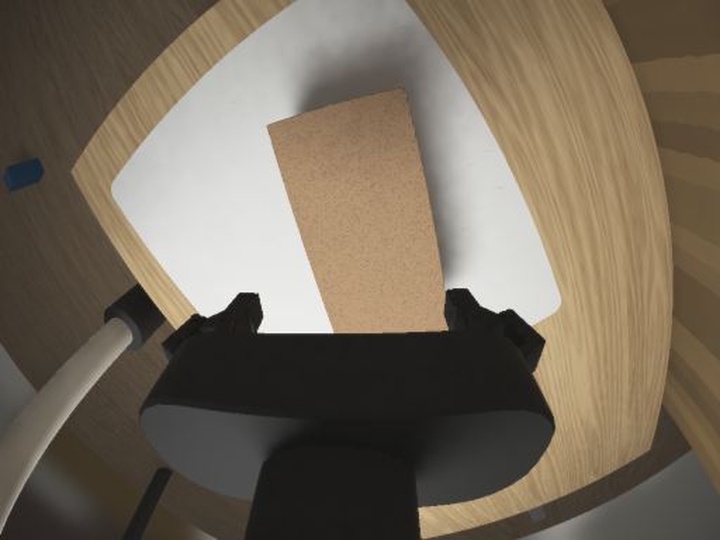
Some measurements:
Estimate depth: the box @ (364, 213). Give it in m. Answer: 0.27
Need depth of the spot at (521, 210) from the camera. Give it in m. Answer: 0.33
Which of the two, the spot at (393, 227) or the spot at (710, 346), is further from the camera? Answer: spot at (710, 346)
How far does the camera sit from the spot at (536, 228)? Give it in m. Answer: 0.34
